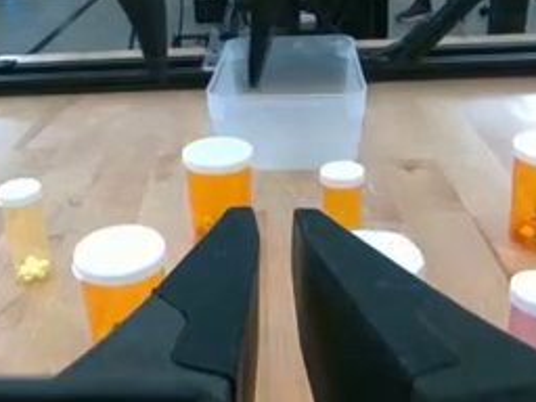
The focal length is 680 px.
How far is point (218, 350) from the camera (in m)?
0.063
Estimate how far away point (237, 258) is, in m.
0.086
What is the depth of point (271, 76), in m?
0.535
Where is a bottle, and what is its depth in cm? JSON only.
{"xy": [21, 191], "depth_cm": 40.6}
